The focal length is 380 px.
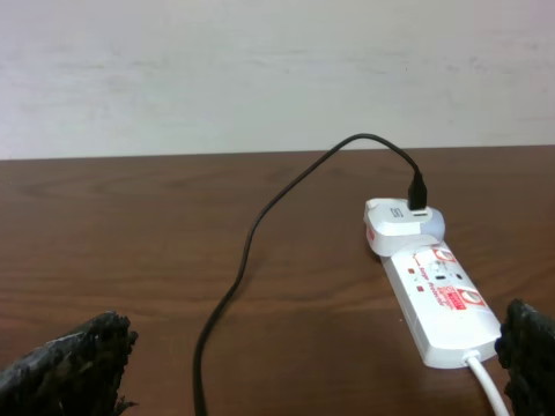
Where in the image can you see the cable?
(246, 254)

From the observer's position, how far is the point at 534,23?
52.5 centimetres

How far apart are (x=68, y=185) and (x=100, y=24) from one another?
224 millimetres

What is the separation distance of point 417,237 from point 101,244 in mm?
330

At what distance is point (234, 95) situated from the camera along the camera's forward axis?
0.58m

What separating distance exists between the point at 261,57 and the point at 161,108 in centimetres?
17.2

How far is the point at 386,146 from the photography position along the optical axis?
610 millimetres

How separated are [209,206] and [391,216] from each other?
0.23 meters

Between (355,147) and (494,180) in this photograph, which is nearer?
(494,180)

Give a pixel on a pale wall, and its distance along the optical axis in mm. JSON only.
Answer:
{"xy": [285, 69], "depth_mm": 557}

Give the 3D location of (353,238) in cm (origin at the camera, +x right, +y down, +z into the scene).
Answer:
(8.4, 3.4, 40.7)

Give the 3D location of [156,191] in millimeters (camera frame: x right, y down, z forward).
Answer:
(-162, -23, 519)

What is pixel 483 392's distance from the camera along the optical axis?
9.71 inches

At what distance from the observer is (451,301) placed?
289 millimetres

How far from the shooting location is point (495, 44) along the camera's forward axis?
0.54 meters

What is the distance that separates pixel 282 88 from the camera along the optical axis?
1.874ft

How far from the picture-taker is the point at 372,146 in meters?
0.62

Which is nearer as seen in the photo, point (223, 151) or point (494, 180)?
point (494, 180)

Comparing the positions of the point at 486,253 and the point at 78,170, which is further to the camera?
the point at 78,170
